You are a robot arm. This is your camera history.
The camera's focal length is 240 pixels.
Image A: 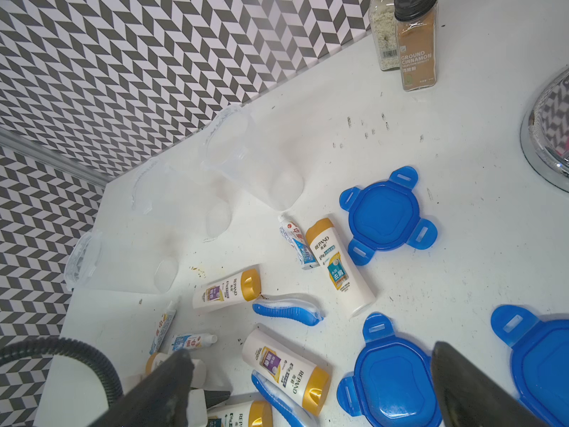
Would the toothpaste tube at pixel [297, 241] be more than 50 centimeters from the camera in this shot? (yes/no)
No.
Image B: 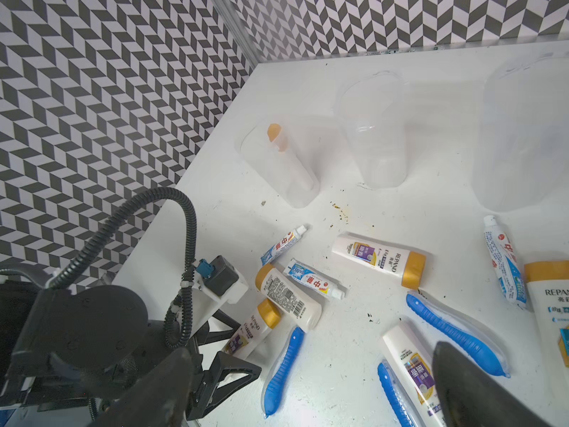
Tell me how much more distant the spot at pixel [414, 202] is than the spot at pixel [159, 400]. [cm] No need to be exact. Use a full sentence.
The depth gap between the spot at pixel [159, 400] and the farther spot at pixel [414, 202] is 25 centimeters.
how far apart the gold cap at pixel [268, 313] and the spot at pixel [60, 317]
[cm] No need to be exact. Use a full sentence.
A string stretched from the gold cap at pixel [268, 313] to the spot at pixel [60, 317] would measure 22 centimeters.
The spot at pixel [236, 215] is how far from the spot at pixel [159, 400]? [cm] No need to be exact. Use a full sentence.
A string stretched from the spot at pixel [159, 400] to the spot at pixel [236, 215] would measure 42 centimeters.
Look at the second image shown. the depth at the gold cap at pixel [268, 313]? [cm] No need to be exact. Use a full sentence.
From where the picture was taken, the gold cap at pixel [268, 313] is about 34 centimeters away.
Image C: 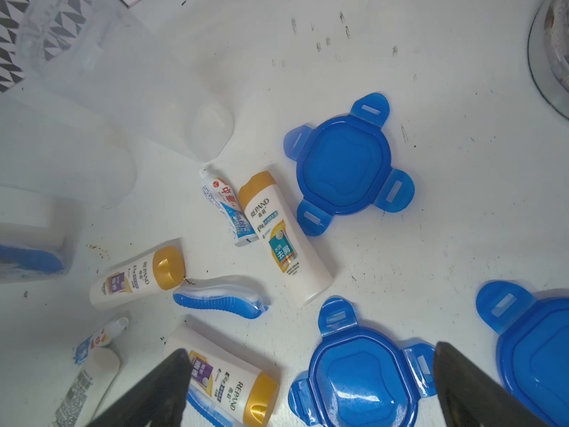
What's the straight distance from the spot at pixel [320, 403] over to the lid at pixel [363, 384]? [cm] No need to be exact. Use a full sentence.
The Euclidean distance from the spot at pixel [320, 403] to the lid at pixel [363, 384] measures 4 centimeters.
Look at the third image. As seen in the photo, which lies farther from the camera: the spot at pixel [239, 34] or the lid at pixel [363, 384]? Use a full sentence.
For the spot at pixel [239, 34] versus the lid at pixel [363, 384], the deeper object is the spot at pixel [239, 34].
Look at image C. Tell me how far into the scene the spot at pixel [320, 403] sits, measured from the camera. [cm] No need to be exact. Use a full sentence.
The distance between the lens and the spot at pixel [320, 403] is 19 centimeters.
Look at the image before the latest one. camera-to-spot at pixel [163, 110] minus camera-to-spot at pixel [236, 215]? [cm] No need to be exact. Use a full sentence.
Along the depth axis, the spot at pixel [163, 110] lies beyond the spot at pixel [236, 215] by 17 centimeters.
